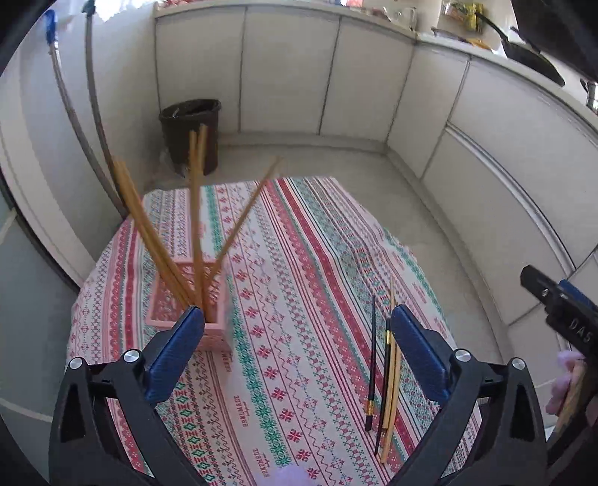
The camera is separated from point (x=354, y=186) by 97.2 centimetres.
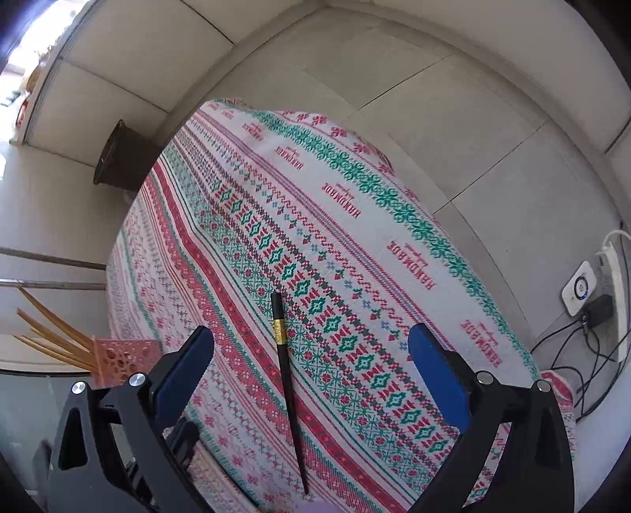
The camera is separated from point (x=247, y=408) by 18.9 centimetres.
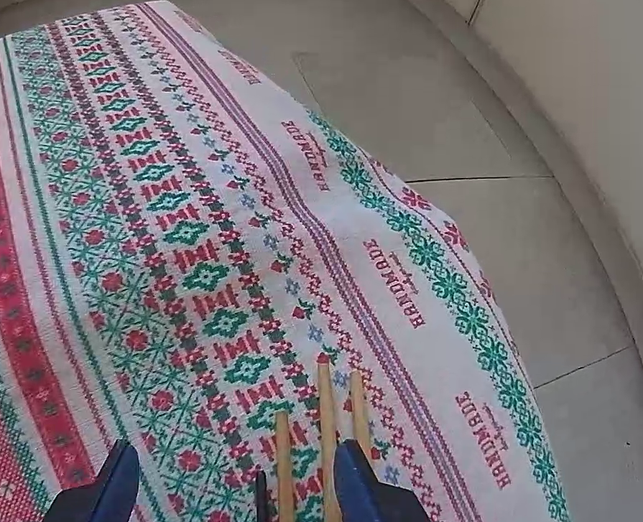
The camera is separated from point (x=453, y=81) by 73.6 centimetres.
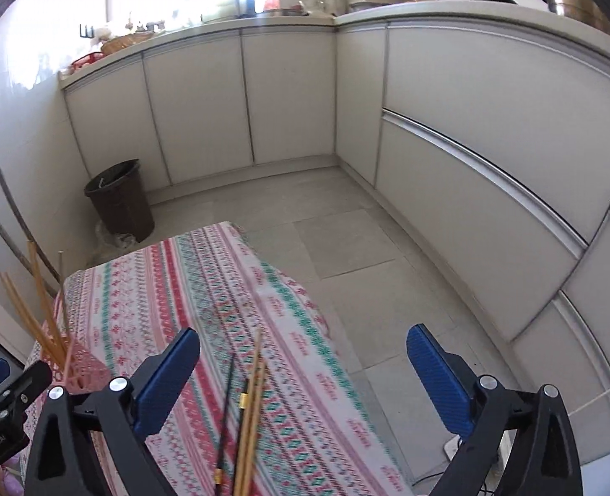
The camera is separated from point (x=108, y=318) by 33.5 centimetres.
